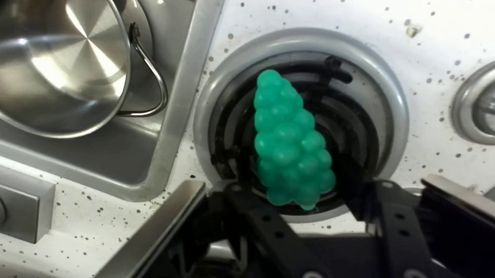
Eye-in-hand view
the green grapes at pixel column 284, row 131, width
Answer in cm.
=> 3.5 cm
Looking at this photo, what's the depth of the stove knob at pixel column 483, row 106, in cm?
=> 16.1 cm
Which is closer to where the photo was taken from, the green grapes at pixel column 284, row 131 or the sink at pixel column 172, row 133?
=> the green grapes
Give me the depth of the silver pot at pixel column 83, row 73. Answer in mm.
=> 215 mm
